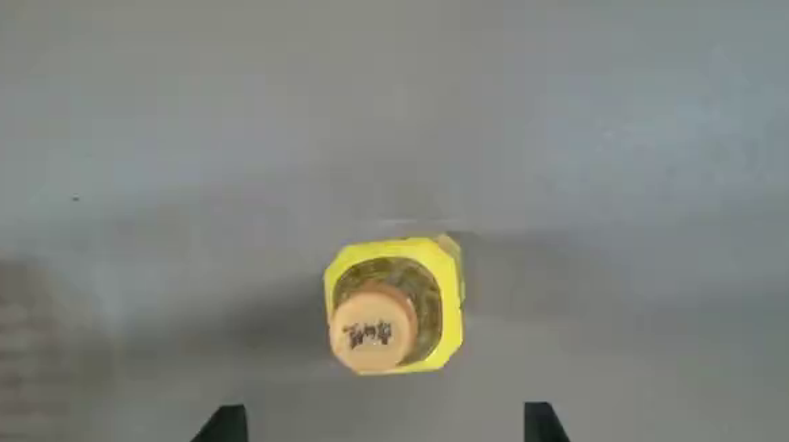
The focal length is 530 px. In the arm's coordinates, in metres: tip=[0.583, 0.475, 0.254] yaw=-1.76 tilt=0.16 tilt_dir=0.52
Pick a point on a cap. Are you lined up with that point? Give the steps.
Cap: at (374, 329)
Going straight down, the gripper lands at: (410, 369)
Offset right in the image ≈ -0.010 m
Offset up in the image ≈ 0.019 m
Image right, in the arm's axes = (cos(yaw), sin(yaw)) = (cos(-1.76), sin(-1.76)) = (-0.188, -0.982)
Image up, in the arm's axes = (-sin(yaw), cos(yaw)) = (0.982, -0.188)
Move = offset right * image right + offset up * image up = -0.010 * (-0.188, -0.982) + 0.019 * (0.982, -0.188) = (0.021, 0.006) m
New position = tip + move = (0.583, 0.475) + (0.021, 0.006) = (0.604, 0.481) m
Distance to move = sqrt(0.021^2 + 0.006^2) = 0.022 m
Lined up (within 0.02 m)? 0.022 >= 0.02, so no
